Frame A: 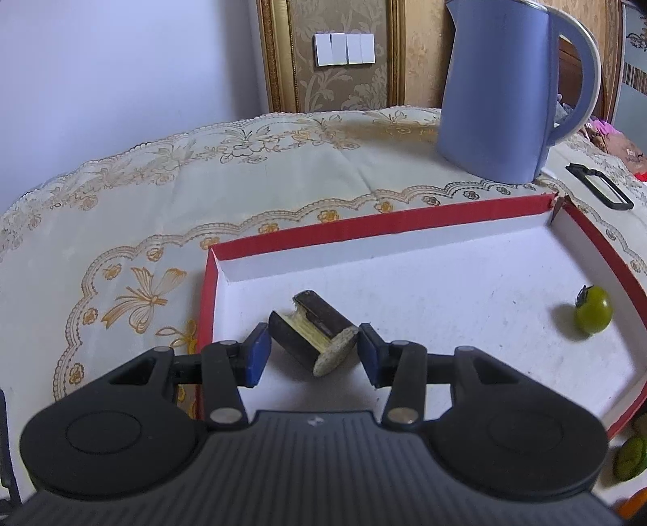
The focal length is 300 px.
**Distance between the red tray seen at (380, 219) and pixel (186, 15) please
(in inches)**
~29.4 inches

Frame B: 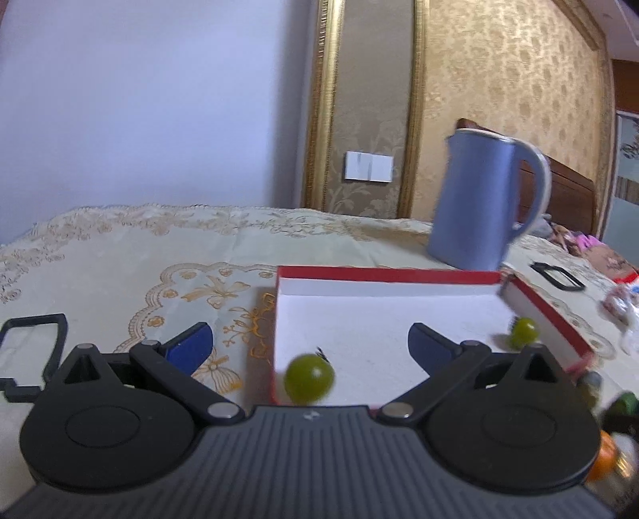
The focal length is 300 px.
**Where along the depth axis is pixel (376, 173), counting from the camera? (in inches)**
About 37.2 inches from the camera.

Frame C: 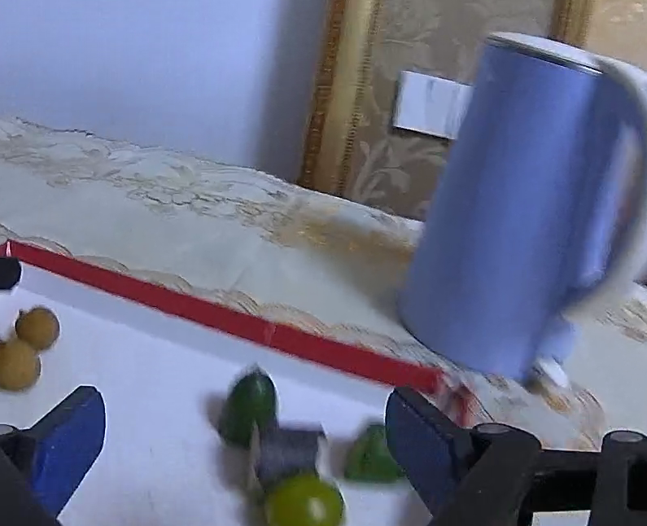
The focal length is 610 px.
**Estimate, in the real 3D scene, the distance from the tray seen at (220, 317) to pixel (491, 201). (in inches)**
Just about 7.6 inches.

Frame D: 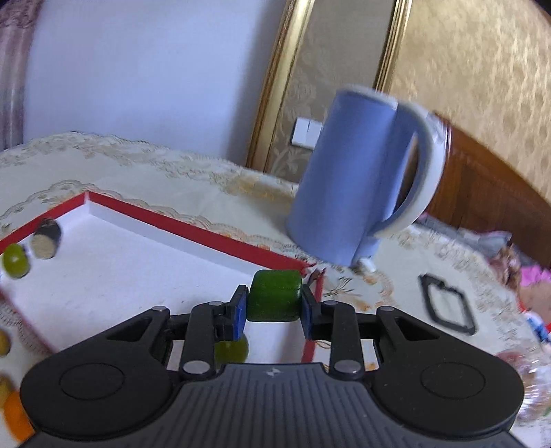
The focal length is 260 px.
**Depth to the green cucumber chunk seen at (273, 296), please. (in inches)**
5.0 inches.

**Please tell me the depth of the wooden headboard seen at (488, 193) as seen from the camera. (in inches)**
Estimated at 33.9 inches.

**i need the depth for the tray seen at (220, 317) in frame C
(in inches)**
Depth: 14.6 inches.

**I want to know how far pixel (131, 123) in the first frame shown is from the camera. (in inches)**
Maybe 25.0 inches.

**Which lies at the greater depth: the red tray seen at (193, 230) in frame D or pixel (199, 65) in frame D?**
The farther one is pixel (199, 65) in frame D.

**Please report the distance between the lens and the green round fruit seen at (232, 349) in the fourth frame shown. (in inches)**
Estimated at 5.9 inches.

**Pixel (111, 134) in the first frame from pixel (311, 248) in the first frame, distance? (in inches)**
29.6 inches or so.

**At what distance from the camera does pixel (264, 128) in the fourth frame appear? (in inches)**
I'd estimate 31.1 inches.

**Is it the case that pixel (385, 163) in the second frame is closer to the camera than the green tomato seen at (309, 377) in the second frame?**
No.

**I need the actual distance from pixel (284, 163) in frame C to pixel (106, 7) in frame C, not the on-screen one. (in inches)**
Close to 16.5 inches.

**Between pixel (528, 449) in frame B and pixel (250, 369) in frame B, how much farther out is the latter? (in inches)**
6.9 inches.

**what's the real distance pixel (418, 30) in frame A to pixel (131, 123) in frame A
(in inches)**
Just about 35.0 inches.

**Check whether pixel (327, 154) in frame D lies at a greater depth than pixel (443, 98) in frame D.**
No.

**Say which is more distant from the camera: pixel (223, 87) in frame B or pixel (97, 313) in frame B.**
Pixel (223, 87) in frame B is further away.

